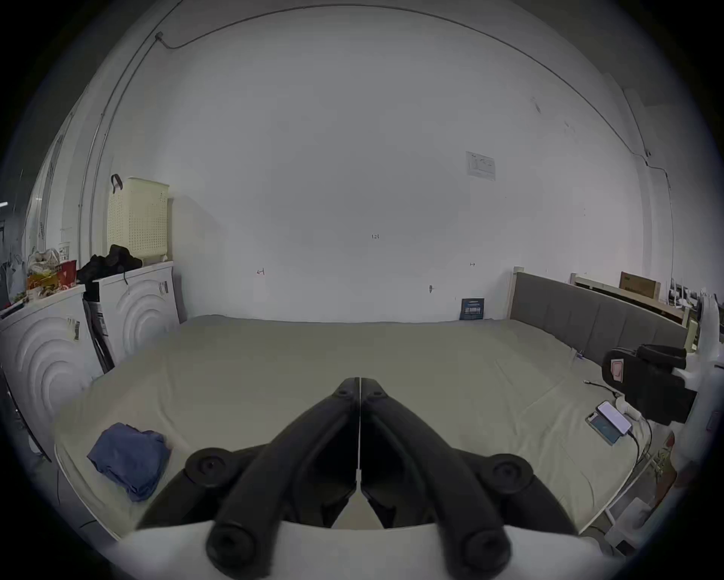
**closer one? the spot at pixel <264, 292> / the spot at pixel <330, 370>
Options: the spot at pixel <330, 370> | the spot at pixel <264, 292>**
the spot at pixel <330, 370>

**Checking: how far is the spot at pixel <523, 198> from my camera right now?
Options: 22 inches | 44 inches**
44 inches

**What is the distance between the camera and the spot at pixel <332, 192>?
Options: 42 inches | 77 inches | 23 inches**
42 inches

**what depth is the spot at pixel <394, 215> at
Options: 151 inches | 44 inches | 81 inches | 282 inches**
44 inches

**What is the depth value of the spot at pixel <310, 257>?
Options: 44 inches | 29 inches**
44 inches

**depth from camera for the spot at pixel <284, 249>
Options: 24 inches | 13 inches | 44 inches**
44 inches

